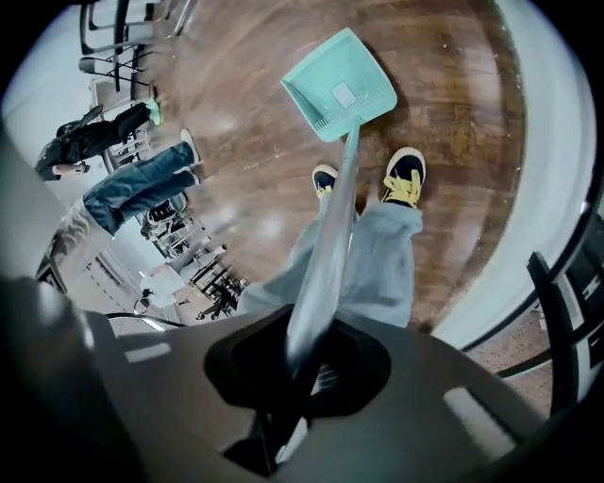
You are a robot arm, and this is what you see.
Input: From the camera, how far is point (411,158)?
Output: It's roughly 0.388 m from the lens.
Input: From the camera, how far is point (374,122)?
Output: It's roughly 0.401 m from the lens.
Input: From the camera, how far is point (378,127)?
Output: It's roughly 0.406 m from the lens.
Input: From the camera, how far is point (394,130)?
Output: It's roughly 0.383 m from the lens.
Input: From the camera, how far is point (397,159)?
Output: It's roughly 0.421 m from the lens.
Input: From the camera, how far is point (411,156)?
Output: It's roughly 0.385 m from the lens.
